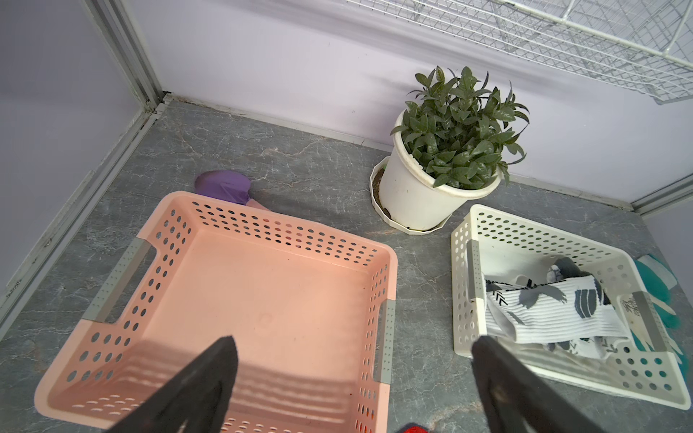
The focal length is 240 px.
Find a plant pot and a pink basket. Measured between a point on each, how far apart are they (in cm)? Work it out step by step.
Plant pot: at (419, 205), depth: about 36.8 cm
Pink basket: at (258, 275), depth: about 34.9 cm
Difference across the image: about 25.6 cm
Depth difference = 36.8 - 34.9 = 1.9 cm
Total distance = sqrt(difference across the image^2 + depth difference^2) = sqrt(25.6^2 + 1.9^2) = 25.7 cm
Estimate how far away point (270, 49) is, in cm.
41.8
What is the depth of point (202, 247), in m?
0.35
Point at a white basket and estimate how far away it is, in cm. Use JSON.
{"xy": [504, 245], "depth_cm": 46.1}
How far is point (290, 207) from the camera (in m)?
0.42
